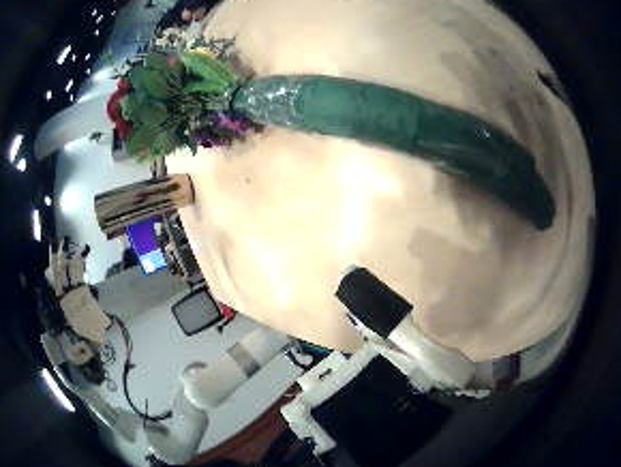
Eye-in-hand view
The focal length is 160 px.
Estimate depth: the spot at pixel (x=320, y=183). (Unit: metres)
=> Approximately 0.153 m
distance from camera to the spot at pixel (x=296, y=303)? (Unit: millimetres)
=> Approximately 251 mm
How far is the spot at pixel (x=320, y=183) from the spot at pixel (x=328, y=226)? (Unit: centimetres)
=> Approximately 4.4 cm
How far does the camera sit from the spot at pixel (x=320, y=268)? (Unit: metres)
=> Approximately 0.194 m
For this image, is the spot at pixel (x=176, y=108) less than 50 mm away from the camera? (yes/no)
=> No
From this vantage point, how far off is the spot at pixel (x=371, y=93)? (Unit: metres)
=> Approximately 0.066 m
